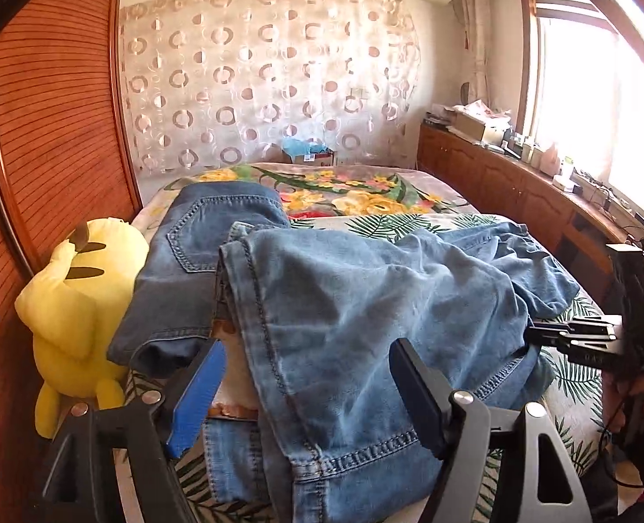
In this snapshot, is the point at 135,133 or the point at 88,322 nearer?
the point at 88,322

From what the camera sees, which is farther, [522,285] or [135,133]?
[135,133]

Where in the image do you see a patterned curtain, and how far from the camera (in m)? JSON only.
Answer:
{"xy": [269, 74], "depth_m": 1.534}

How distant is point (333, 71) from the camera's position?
1608 millimetres

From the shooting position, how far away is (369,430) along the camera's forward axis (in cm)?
14.1

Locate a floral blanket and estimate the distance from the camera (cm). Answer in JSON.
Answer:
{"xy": [350, 189], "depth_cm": 119.0}

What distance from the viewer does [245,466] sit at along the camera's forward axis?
0.387 ft

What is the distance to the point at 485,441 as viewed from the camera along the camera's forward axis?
0.05 m

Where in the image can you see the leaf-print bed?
(579, 401)

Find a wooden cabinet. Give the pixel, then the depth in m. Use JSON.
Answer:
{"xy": [512, 189], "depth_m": 1.269}

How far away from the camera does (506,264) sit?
32.9cm

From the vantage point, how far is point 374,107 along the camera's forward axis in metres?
1.81

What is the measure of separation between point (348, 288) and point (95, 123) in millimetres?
1012

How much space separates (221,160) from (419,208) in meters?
1.44

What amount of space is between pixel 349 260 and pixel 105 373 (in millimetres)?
406

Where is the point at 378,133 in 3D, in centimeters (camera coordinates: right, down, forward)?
(44.4, -99.5, 192.7)

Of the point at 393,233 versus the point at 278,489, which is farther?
the point at 393,233

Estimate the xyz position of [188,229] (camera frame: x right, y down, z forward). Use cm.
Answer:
(-15.2, -3.8, 28.5)

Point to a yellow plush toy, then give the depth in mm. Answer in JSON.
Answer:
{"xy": [76, 312], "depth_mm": 282}

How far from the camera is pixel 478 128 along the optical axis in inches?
57.07

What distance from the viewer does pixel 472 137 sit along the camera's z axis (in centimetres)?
151.9

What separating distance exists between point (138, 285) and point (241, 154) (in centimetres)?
185.3

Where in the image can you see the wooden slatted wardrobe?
[49,132]
